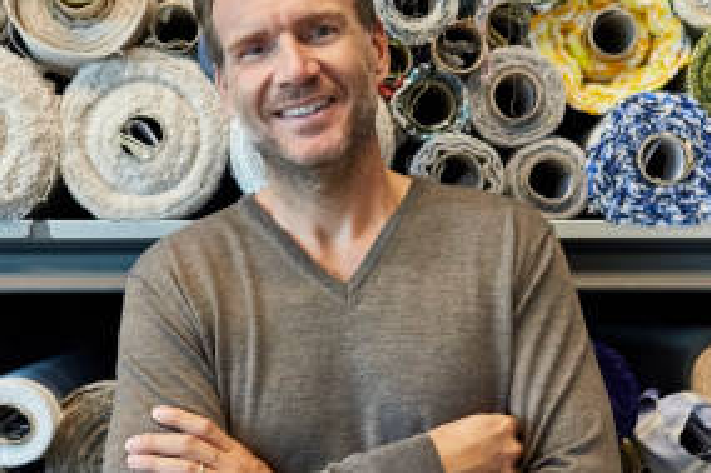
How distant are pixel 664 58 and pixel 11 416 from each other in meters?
1.00

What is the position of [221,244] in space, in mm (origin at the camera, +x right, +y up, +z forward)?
(-144, -8, 1042)

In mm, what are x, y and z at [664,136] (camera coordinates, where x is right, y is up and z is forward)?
(396, 128, 1265)

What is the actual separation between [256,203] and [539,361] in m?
0.35

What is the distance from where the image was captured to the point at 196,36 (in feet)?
4.37

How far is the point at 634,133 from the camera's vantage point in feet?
4.14

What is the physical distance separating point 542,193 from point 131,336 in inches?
23.9

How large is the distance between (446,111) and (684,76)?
0.34 metres

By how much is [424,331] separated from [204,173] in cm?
43

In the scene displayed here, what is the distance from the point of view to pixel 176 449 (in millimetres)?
927

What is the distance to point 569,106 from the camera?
136 centimetres

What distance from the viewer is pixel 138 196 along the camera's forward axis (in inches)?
49.9

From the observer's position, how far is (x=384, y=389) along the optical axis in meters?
0.97

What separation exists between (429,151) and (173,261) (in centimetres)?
40

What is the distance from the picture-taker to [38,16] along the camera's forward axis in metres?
1.26

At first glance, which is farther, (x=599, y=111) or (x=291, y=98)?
(x=599, y=111)

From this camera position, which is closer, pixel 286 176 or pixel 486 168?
pixel 286 176

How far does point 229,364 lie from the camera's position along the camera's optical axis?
3.26 feet

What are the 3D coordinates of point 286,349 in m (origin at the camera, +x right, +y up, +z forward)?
(-0.07, -0.12, 0.99)

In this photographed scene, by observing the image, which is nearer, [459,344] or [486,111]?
[459,344]

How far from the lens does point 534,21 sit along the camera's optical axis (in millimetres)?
1343
